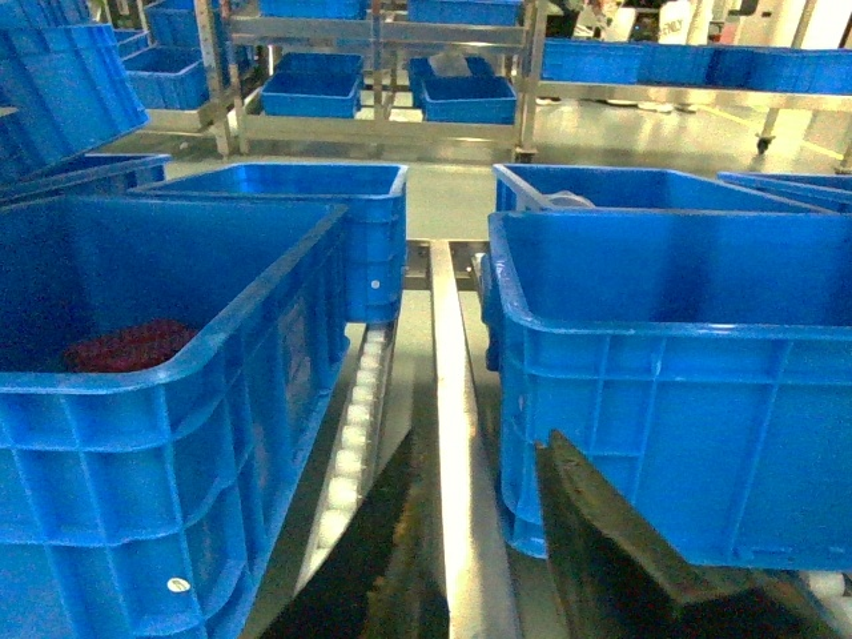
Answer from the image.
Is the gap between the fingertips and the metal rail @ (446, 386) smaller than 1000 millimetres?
yes
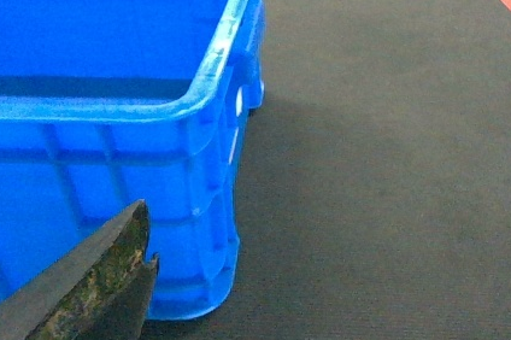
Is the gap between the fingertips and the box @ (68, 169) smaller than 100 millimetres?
no
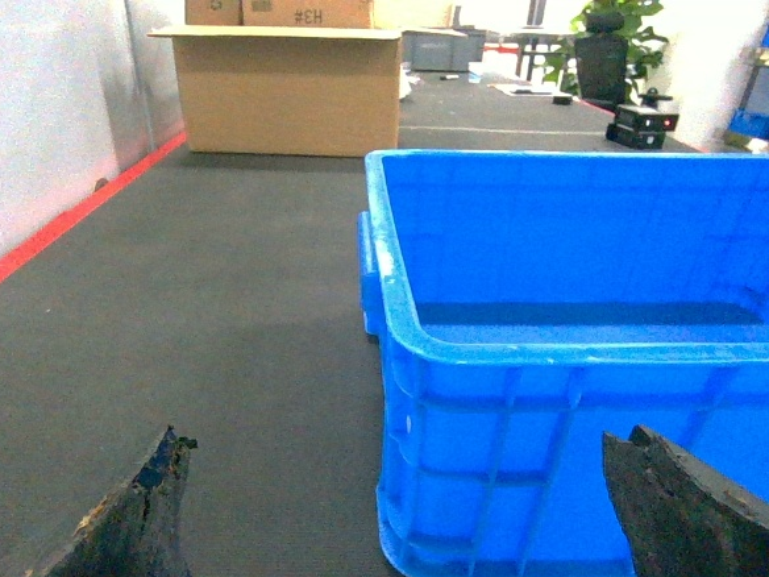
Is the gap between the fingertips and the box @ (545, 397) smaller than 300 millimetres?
yes
